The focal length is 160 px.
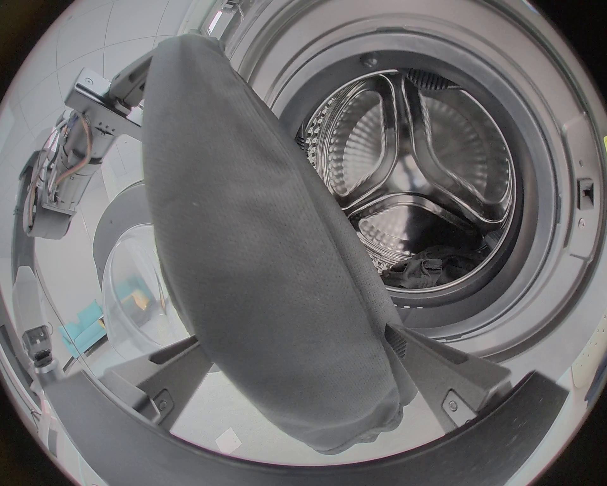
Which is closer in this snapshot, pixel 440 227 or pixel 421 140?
pixel 421 140

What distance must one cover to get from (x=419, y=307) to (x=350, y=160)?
0.377 m

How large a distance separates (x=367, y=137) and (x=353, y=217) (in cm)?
22.9

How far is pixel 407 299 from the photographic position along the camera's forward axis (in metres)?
0.220

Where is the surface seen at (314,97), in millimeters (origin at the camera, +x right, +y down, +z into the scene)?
(11, -150, 135)

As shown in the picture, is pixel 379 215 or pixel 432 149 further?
pixel 379 215

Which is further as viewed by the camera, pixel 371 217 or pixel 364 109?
pixel 371 217

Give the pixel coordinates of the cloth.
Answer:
[265, 253]

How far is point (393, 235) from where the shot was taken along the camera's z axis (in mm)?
440

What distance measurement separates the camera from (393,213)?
1.308 feet

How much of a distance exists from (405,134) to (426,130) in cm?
4.6

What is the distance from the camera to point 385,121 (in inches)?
11.54

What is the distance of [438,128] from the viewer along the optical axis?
23.3 centimetres

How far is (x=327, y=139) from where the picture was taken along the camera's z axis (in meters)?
0.398

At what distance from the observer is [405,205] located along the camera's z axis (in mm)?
361

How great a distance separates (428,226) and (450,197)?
0.310ft

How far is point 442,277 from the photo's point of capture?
0.773ft

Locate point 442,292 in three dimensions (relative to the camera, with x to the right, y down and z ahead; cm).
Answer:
(19.0, 6.9, 17.9)
